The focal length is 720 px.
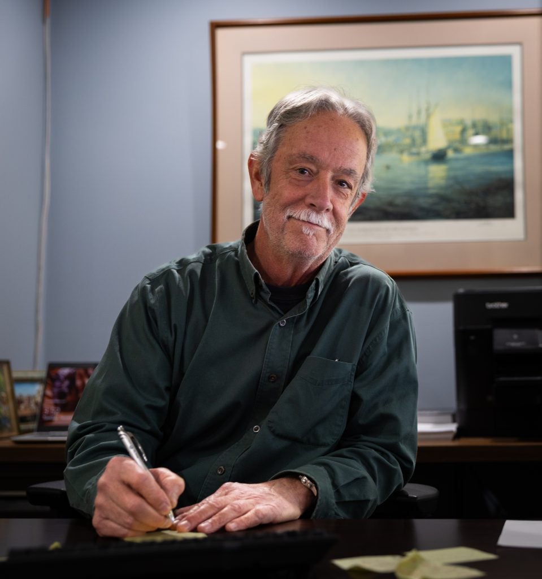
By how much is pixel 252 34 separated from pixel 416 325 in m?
1.21

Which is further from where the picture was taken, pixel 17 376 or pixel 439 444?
pixel 17 376

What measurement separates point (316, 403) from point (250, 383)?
0.14m

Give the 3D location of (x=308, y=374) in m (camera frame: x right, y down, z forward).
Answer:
(0.07, 0.16, 1.36)

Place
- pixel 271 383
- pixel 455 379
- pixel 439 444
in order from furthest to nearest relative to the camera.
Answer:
1. pixel 455 379
2. pixel 439 444
3. pixel 271 383

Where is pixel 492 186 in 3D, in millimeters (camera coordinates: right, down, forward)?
(776, -361, 2508)

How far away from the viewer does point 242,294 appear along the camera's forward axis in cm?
147

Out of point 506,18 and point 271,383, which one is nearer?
point 271,383

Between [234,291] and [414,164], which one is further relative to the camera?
[414,164]

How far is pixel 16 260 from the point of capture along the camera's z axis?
2.45 meters

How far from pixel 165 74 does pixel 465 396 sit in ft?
5.15

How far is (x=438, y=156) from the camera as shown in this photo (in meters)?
2.52

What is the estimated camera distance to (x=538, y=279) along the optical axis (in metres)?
2.48

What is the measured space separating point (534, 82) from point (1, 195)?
187cm

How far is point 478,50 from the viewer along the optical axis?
2.55m

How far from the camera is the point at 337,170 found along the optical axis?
1442 mm

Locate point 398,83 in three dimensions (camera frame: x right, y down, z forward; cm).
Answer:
(46, -74, 256)

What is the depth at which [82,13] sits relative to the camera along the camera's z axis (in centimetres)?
269

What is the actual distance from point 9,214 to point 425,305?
146cm

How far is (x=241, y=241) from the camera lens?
1561 mm

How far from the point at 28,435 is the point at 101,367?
2.64 feet

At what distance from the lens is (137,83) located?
2.66 m

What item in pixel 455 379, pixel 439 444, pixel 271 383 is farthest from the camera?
pixel 455 379
